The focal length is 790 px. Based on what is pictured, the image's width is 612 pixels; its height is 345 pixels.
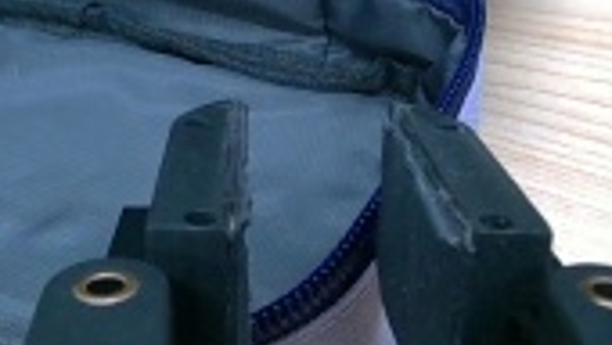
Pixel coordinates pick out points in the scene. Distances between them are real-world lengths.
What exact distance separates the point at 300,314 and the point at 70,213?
0.090 meters

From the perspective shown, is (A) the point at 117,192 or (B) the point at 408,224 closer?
(B) the point at 408,224

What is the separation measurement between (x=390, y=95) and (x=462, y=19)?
3.2cm

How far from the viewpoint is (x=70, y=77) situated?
19.0 cm

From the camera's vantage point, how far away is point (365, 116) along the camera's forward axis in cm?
17.6

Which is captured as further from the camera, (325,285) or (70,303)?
(325,285)

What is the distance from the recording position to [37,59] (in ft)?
0.636

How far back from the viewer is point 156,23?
0.194m

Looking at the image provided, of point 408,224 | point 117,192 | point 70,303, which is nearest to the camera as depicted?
point 70,303

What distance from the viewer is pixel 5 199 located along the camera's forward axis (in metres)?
0.167

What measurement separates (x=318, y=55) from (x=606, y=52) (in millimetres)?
72

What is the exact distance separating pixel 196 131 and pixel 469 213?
34 millimetres

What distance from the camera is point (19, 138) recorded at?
0.584 feet

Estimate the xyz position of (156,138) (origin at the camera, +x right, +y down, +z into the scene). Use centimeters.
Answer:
(-3.4, -0.8, 17.6)

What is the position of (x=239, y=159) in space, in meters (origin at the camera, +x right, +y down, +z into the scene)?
(-0.008, -0.001, 0.088)

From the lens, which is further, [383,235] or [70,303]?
[383,235]

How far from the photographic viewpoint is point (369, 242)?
98mm

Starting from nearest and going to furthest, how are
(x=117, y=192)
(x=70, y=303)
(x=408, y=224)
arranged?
(x=70, y=303), (x=408, y=224), (x=117, y=192)

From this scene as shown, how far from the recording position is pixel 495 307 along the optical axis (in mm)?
77

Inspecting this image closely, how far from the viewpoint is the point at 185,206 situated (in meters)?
0.076

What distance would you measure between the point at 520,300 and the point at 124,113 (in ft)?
0.410

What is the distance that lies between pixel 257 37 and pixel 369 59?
0.028 meters

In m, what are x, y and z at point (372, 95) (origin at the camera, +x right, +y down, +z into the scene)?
(0.015, -0.018, 0.180)
